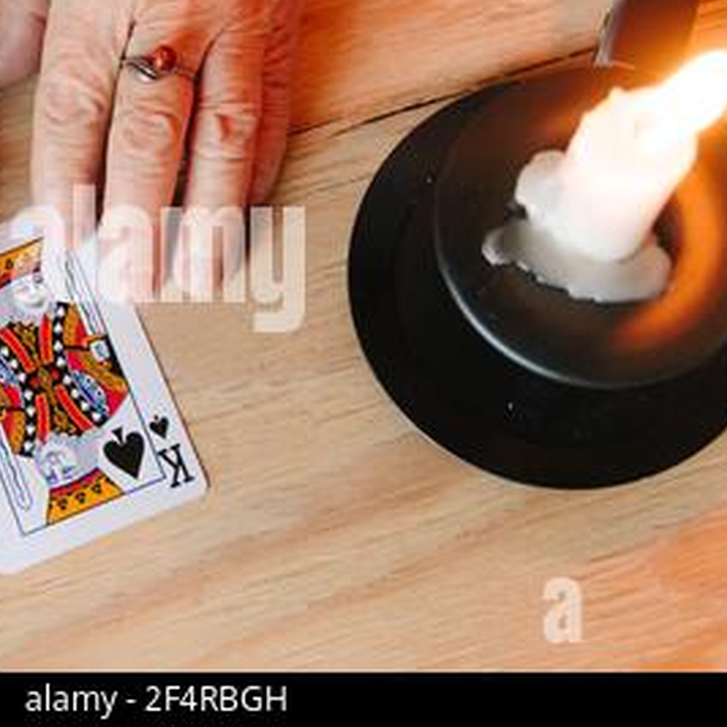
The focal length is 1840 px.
Query: What depth does the camera see the playing card at?
Result: 49.5 cm.
Query: If you measured the red stone ring near <156, 63> with a tape, what would you get along its longest side?
Result: 2.0 cm.
Query: which is nearer, the white candle near <614, 186> or the red stone ring near <156, 63>
Result: The white candle.
Query: Length of the white candle near <614, 186>?
Result: 6.2 cm.
